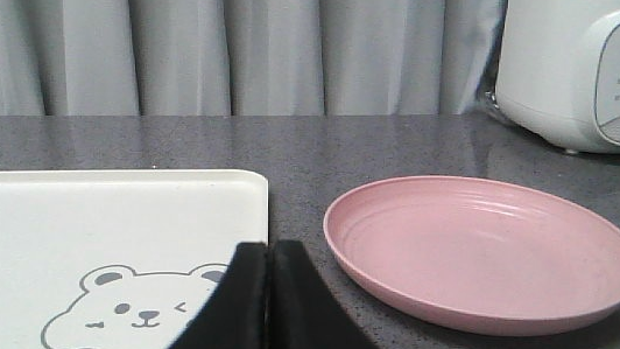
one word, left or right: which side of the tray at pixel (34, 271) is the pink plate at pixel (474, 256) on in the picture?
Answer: right
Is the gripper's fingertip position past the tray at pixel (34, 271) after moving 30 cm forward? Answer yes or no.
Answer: yes
